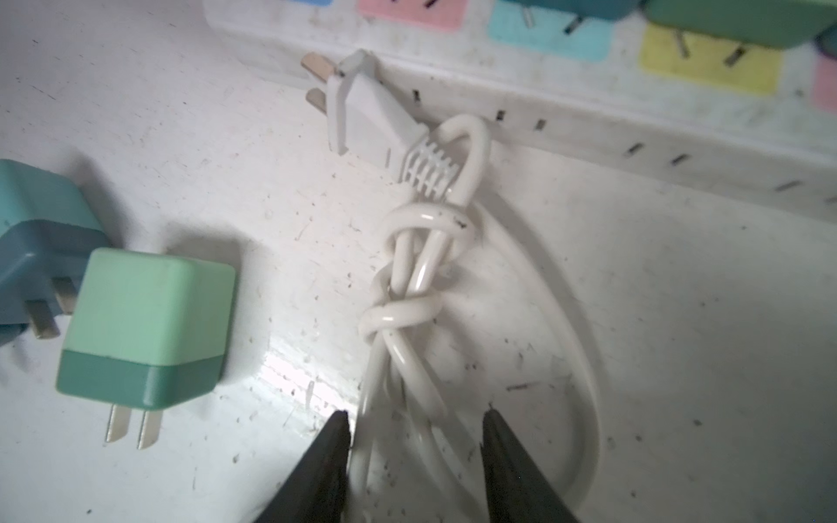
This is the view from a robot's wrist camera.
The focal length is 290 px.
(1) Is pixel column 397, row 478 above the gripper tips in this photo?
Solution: No.
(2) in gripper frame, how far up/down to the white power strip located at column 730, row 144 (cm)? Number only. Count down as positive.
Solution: -7.7
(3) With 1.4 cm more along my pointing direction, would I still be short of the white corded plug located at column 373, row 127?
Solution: Yes.
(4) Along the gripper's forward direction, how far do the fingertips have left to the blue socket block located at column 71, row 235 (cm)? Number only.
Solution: 4.1
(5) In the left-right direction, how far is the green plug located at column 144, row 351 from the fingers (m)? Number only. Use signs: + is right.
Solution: -0.084
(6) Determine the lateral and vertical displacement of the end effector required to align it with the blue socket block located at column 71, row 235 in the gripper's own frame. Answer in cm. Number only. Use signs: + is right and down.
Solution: (-12.8, -4.5)
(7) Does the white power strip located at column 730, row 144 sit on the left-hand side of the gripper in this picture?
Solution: No.
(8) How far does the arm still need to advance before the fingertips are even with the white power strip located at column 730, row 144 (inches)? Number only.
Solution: 0.8
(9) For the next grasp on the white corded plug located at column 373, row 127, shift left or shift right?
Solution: left
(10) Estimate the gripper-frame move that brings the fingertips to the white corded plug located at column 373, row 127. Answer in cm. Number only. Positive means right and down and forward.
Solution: (-1.2, -8.0, 3.3)
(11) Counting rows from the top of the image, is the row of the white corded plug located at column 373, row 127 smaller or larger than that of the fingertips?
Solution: Smaller.
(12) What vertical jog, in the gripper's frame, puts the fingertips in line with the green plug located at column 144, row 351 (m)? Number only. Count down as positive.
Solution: -0.022
